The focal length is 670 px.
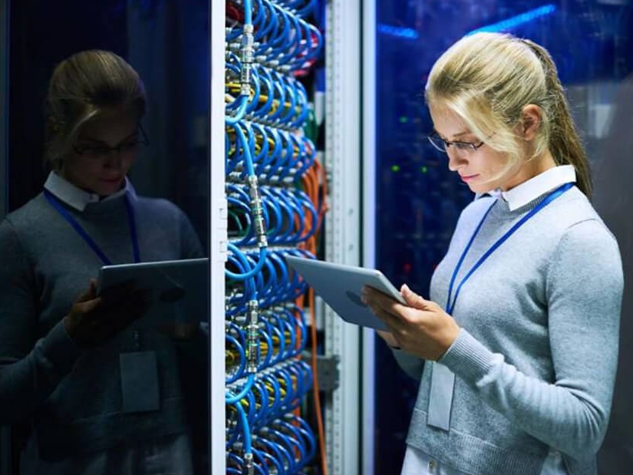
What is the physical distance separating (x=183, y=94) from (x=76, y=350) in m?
0.57

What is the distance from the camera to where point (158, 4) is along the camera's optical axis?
1.39 metres

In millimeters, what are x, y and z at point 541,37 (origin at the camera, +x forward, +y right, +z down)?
(2101, 702, -625)

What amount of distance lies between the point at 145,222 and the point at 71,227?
6.7 inches

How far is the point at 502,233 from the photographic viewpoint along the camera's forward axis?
138cm

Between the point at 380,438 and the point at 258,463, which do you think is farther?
the point at 380,438

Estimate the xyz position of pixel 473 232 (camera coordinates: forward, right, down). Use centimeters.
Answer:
(149, 35, -1)

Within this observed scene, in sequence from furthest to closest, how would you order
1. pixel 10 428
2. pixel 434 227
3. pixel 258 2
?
pixel 434 227 → pixel 258 2 → pixel 10 428

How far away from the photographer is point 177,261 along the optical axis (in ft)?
4.71

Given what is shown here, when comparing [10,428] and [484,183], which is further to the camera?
[484,183]

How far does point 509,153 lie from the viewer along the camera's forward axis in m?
1.32

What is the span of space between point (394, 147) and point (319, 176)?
290mm

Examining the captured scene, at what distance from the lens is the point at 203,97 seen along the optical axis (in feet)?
4.84

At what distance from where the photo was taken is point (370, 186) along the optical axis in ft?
7.82

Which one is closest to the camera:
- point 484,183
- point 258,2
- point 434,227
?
point 484,183

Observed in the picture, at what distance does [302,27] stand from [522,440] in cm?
142

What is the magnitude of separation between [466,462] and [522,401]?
0.71ft

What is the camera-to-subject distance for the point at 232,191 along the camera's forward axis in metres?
1.83

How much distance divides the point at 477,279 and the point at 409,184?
105 centimetres

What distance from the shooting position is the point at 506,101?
1.32 m

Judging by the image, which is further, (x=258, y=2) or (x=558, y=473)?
(x=258, y=2)

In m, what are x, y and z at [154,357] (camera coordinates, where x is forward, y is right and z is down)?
(1.39, -0.33, 0.25)

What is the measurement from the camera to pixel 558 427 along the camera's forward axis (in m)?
1.19
